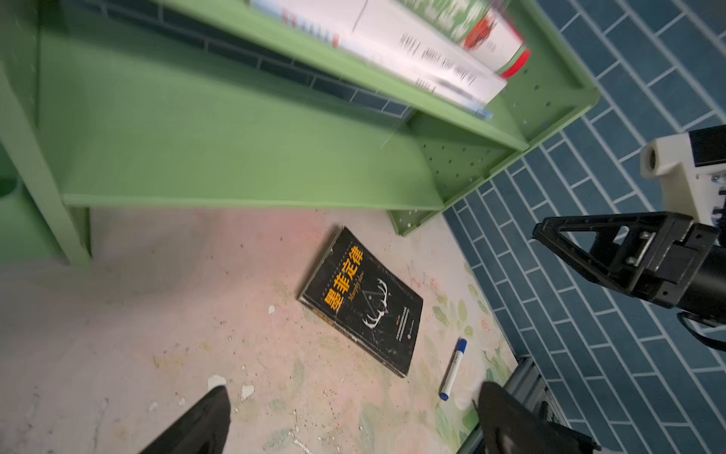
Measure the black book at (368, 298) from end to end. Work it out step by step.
True span ≈ 21.5 cm
Opposite edges: (320, 262), (416, 334)
Apparent span = √((416 - 320)² + (334 - 262)²) = 120 px
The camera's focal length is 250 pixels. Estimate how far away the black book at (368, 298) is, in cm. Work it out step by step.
Depth = focal length × true span / apparent span = 250 × 21.5 / 120 = 44.8 cm
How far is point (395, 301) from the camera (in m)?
0.47
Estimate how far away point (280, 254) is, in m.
0.40
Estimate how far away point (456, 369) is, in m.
0.49
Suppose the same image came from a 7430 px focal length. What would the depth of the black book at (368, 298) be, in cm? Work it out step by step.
Depth = focal length × true span / apparent span = 7430 × 21.5 / 120 = 1331.2 cm
